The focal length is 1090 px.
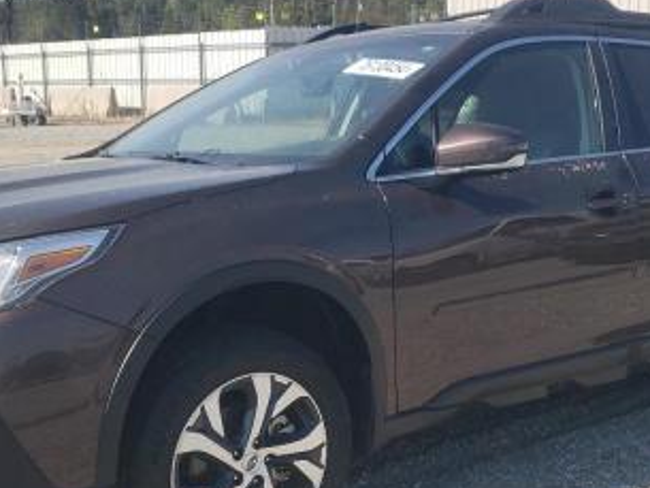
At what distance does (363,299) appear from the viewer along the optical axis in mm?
3441

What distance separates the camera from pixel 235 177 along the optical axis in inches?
136

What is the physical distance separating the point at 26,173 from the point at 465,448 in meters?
2.09

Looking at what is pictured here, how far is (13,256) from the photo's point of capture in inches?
115

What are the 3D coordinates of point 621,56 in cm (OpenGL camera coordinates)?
(123, 77, -457)

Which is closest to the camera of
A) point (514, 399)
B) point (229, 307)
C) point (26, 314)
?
point (26, 314)

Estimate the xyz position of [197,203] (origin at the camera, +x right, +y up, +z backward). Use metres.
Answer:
(-0.38, 0.12, -3.23)

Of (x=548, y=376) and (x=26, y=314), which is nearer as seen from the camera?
(x=26, y=314)

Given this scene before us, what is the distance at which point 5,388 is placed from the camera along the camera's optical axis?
2.79m

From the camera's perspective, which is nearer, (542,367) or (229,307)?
(229,307)

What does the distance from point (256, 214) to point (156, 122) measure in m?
1.56

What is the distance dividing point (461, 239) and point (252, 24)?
240ft

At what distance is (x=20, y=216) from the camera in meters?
3.06

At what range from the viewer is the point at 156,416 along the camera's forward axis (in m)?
3.03

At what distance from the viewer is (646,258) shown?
4.37 meters

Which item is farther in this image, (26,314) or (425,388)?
(425,388)

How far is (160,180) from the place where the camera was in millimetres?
3481

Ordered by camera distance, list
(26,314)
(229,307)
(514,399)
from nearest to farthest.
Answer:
1. (26,314)
2. (229,307)
3. (514,399)

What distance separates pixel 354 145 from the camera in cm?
362

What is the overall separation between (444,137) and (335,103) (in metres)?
0.50

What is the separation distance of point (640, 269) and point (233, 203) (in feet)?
6.18

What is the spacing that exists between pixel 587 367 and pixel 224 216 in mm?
1715

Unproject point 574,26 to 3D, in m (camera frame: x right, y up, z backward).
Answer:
(1.00, 0.87, -4.46)
